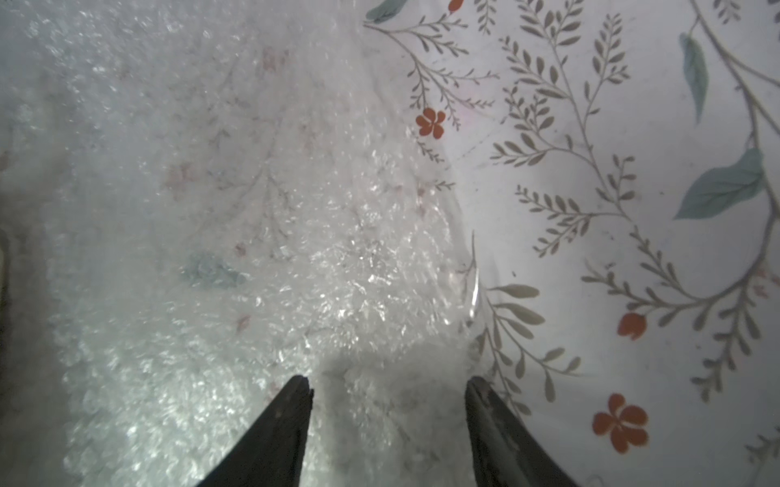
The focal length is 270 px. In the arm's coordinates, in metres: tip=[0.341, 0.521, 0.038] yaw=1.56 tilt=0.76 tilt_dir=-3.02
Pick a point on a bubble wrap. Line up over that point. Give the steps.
Bubble wrap: pixel (228, 222)
Spot straight below the gripper: (391, 387)
Gap right in the image ≈ -0.078 m
Gap up in the image ≈ 0.065 m
Image right, in the arm's axes = (cos(yaw), sin(yaw)) = (cos(1.56), sin(1.56)) = (0.011, 1.000)
Image up, in the arm's axes = (-sin(yaw), cos(yaw)) = (-1.000, 0.011)
Move = gap right × image right + gap up × image up = -0.078 × (0.011, 1.000) + 0.065 × (-1.000, 0.011) = (-0.066, -0.077) m
Goal = tip + move = (0.341, 0.521) + (-0.066, -0.077) = (0.275, 0.444) m
Distance to move = √((-0.066)² + (-0.077)²) = 0.101 m
Already lined up (within 0.02 m)? 0.101 ≥ 0.02, so no
